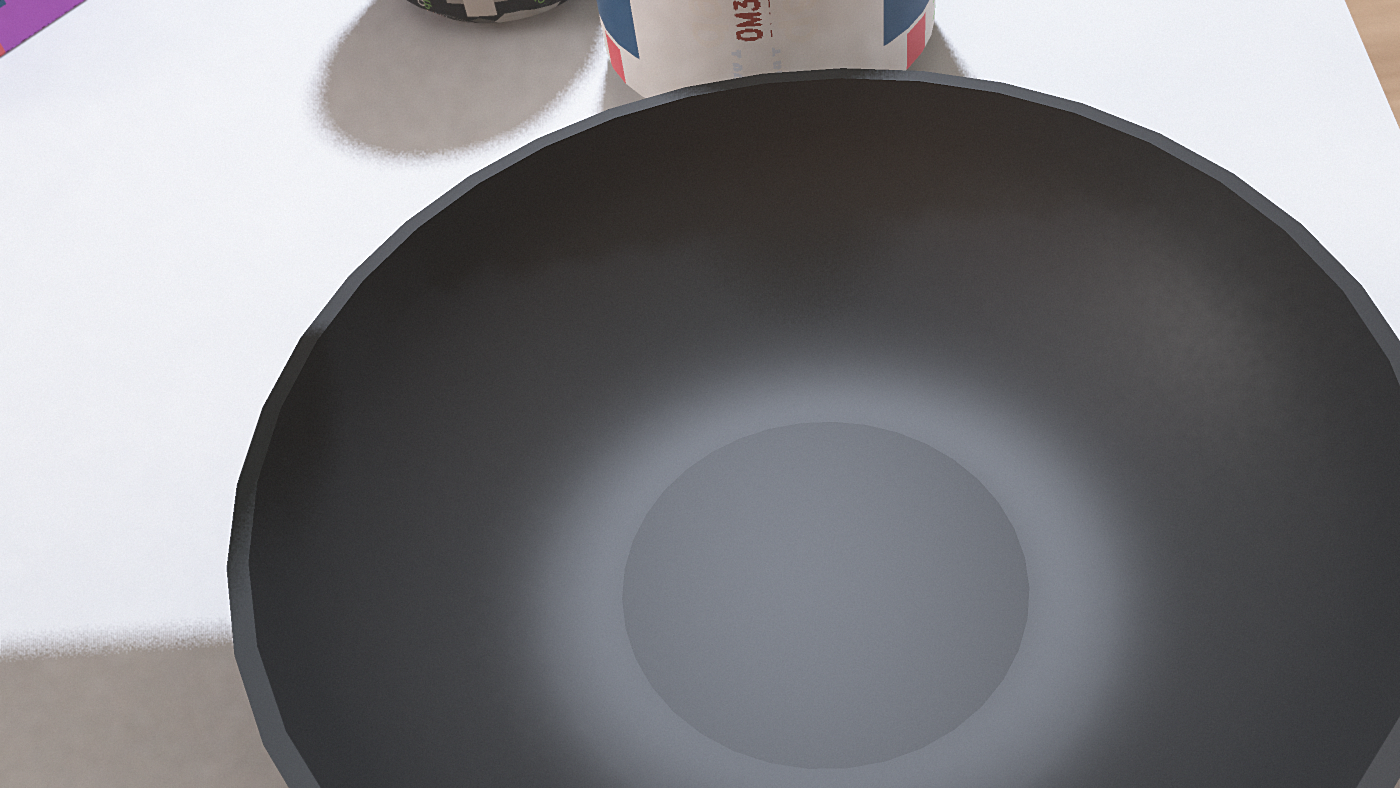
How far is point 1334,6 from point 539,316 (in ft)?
0.67

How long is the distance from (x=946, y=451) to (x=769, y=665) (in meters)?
0.05

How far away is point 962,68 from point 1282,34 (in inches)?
2.86

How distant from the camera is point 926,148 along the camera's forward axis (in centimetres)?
23.5

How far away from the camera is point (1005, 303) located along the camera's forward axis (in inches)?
9.18

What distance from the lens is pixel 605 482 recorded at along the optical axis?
0.752 feet

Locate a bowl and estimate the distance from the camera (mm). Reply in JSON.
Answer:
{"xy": [832, 466], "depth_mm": 227}

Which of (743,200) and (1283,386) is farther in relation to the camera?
(743,200)

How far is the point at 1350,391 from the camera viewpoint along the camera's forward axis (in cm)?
18.6

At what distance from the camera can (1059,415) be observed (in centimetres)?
22.4

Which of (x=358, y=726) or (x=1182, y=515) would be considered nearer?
(x=358, y=726)

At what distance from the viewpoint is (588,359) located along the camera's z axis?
23.7cm

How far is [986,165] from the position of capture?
0.23m

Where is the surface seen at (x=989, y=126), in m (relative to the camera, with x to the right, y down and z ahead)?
(0.051, -0.047, 0.229)

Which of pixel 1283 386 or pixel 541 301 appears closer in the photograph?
pixel 1283 386

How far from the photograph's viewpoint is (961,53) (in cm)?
30.6

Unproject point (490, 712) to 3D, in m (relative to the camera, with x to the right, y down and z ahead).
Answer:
(-0.031, 0.048, 0.195)

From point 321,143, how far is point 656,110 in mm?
113
